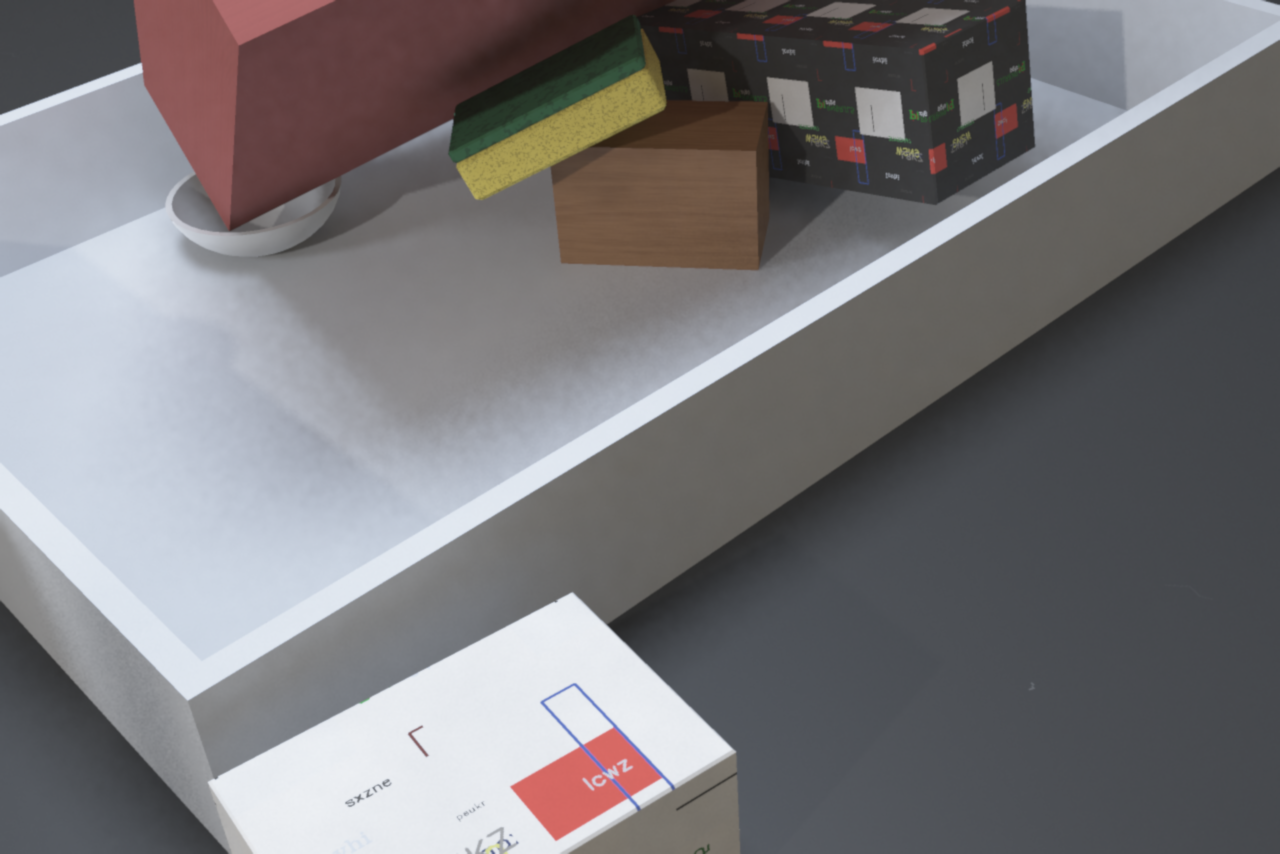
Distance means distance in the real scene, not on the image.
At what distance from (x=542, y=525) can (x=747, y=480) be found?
10.0 cm

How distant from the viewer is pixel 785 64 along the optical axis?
73.2 cm

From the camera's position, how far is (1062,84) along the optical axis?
868mm

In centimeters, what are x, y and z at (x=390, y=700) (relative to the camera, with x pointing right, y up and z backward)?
(-7.1, -7.8, -46.0)

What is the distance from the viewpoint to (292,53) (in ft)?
1.839

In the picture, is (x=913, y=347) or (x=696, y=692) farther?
(x=913, y=347)

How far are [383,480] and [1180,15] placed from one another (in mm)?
458

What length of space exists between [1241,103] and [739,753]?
16.26 inches

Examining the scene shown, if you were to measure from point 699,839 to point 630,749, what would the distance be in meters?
0.034

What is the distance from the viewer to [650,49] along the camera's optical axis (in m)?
0.721

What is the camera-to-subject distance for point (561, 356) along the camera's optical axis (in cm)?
69.7

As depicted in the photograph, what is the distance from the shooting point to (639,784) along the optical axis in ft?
1.410

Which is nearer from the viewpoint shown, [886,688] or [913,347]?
[886,688]

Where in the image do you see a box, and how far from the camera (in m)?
[862,85], 0.703 m

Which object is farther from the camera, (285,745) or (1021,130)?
(1021,130)

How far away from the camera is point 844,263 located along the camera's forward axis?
2.436ft

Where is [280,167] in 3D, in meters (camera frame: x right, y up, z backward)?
(-0.157, 0.113, -0.703)

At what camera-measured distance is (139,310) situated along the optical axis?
74.9 centimetres
